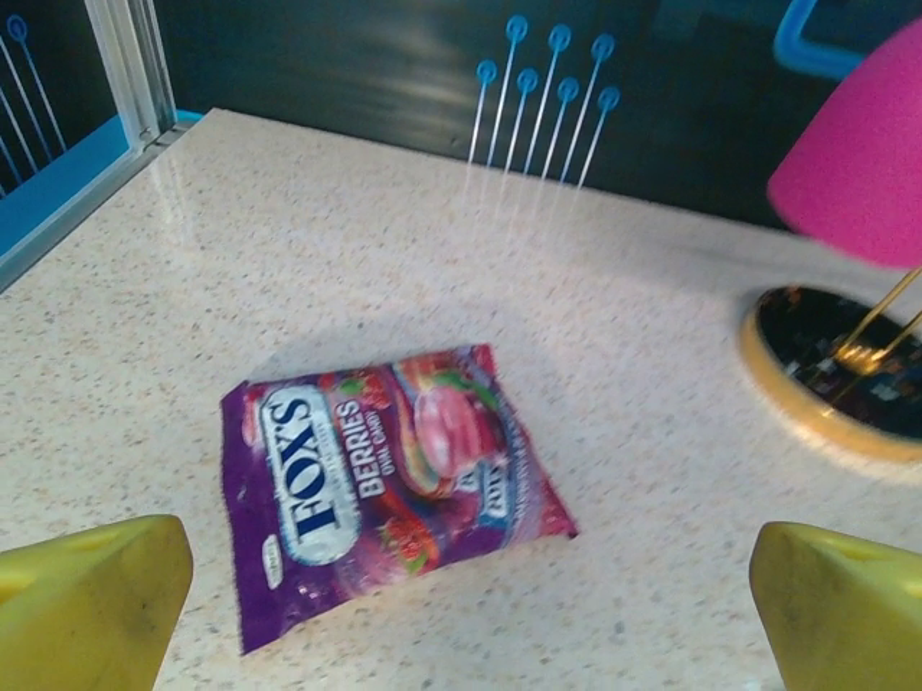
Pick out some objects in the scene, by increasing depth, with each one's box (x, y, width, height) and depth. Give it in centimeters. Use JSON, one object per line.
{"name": "pink table lamp", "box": [742, 20, 180, 441], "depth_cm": 24.4}
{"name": "purple candy bag", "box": [222, 346, 356, 308], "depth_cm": 26.4}

